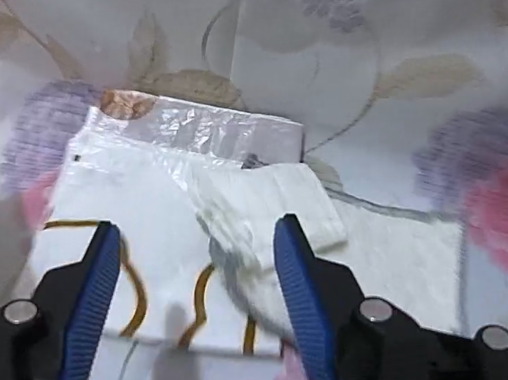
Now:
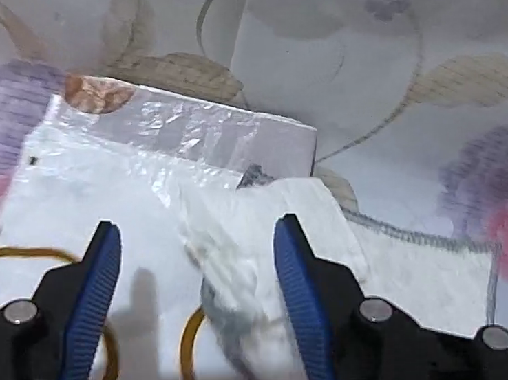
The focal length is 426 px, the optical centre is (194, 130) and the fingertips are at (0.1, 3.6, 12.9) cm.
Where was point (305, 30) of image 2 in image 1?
[286, 46]
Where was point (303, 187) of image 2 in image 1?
[292, 169]
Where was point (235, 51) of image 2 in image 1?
[232, 65]
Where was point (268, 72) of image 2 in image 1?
[260, 80]
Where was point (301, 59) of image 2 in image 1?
[284, 68]
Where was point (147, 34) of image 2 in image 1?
[164, 55]
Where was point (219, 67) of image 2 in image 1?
[221, 78]
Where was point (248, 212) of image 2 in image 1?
[244, 186]
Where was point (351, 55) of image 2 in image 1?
[323, 63]
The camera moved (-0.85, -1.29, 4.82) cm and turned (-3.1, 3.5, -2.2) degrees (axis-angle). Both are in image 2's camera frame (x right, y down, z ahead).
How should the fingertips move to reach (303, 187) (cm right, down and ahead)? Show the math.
Match in image 1: (292, 169)
Lens distortion: small
Without the rotation = (292, 169) rotated by (3.1, -3.5, 2.2) degrees = (264, 149)
Shift in x = 264 - 303 = -39 px
Pixels from centre = 264 - 194 = 70 px
Depth = (focal length · move right - pixels from centre · move ahead) / shift = (426 · (-0.85) - 70 · 4.82) / (-39) = (-362.1 - 337.4) / (-39) = -699.5 / (-39) = 17.9 cm
Right of the camera ≈ 4.7 cm
Down from the camera ≈ 2.5 cm
Offset = (right, down, depth) - fingertips = (4.7, 2.5, 17.9) - (0.1, 3.6, 12.9) = (4.6, -1.1, 5.0) cm
Between the fingers? no
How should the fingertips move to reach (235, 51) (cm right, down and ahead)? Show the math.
Match in image 1: (232, 65)
Lens distortion: small
Without the rotation = (232, 65) rotated by (3.1, -3.5, 2.2) degrees = (209, 43)
Shift in x = 209 - 235 = -26 px
Pixels from centre = 209 - 194 = 15 px
Depth = (focal length · move right - pixels from centre · move ahead) / shift = (426 · (-0.85) - 15 · 4.82) / (-26) = (-362.1 - 72.3) / (-26) = -434.4 / (-26) = 16.7 cm
Right of the camera = (x - centre x) · depth / focal length = (235 - 194) · 16.7 / 426 = 1.6 cm
Down from the camera = (y - centre y) · depth / focal length = (51 - 130) · 16.7 / 426 = -3.1 cm
Offset = (right, down, depth) - fingertips = (1.6, -3.1, 16.7) - (0.1, 3.6, 12.9) = (1.5, -6.7, 3.8) cm
Between the fingers? no
